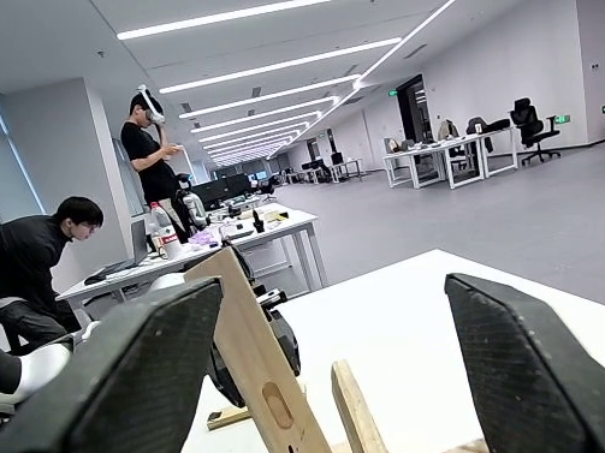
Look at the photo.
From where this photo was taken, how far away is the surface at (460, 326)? Around 3.6 inches
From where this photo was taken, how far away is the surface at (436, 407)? Around 15.2 inches
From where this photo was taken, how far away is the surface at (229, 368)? Around 9.0 inches
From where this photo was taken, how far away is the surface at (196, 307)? Around 3.4 inches
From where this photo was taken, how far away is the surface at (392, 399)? Around 16.6 inches
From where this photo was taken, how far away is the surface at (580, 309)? Around 18.7 inches
